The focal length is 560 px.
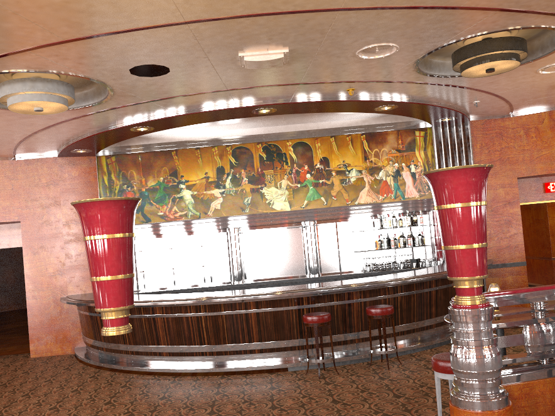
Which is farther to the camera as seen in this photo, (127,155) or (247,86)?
(127,155)

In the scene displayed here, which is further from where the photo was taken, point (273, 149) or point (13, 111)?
point (273, 149)

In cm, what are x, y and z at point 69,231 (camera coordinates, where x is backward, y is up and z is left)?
(-997, -42, 376)

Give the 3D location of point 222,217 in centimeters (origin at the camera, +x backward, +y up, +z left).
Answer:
(-1026, -18, 102)

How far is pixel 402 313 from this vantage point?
7.76 metres

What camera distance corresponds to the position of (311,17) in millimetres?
4861

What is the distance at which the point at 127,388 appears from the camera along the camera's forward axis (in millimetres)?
6998

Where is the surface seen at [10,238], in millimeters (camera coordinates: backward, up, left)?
(-10350, -578, 5015)

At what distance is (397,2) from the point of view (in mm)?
4718

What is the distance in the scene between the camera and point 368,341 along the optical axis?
759 cm

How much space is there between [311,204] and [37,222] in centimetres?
497

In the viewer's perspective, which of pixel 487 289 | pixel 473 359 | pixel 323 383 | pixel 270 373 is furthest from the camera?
pixel 487 289

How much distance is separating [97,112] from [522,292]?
575 cm

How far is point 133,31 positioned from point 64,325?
673 centimetres

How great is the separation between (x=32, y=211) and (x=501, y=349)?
8348mm

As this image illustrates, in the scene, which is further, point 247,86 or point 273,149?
point 273,149

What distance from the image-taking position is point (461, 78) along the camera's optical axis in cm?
740

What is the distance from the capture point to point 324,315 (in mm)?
6742

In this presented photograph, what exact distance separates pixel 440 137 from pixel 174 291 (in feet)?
18.4

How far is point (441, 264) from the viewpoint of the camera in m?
9.50

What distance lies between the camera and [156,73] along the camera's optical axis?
6.88 metres

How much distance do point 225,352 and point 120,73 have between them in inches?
150

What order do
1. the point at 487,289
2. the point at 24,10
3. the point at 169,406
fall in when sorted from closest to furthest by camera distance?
the point at 24,10 < the point at 169,406 < the point at 487,289
